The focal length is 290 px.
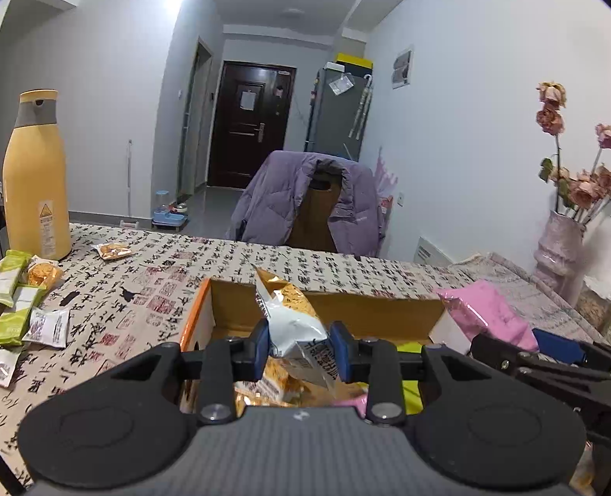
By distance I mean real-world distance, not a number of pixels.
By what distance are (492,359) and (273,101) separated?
4638mm

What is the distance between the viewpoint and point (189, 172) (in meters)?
3.51

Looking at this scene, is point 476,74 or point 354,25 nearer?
point 476,74

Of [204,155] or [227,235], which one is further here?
[204,155]

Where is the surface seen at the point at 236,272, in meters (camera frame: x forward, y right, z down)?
(0.486, -0.117, 0.041)

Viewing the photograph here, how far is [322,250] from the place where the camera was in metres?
1.20

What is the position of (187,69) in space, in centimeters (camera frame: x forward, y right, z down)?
(254.1, -126.7, -193.8)

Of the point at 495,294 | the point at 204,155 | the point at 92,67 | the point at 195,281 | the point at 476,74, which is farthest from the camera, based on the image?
the point at 204,155

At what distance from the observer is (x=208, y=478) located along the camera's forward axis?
0.120 ft

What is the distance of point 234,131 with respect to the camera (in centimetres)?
419.4

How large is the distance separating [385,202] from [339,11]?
258.9 centimetres

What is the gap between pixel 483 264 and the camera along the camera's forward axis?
0.74 meters

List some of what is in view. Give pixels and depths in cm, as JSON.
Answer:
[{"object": "bench", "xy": [149, 284], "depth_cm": 39.6}, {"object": "cardboard box", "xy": [383, 308], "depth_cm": 35.4}, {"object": "silver-orange snack bag", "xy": [293, 327], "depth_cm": 13.6}]

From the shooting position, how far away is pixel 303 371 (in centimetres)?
14.2

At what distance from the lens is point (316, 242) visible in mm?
1193

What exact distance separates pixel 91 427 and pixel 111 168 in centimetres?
289.4

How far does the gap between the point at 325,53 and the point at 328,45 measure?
15.5 centimetres

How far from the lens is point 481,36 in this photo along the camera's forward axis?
938 mm
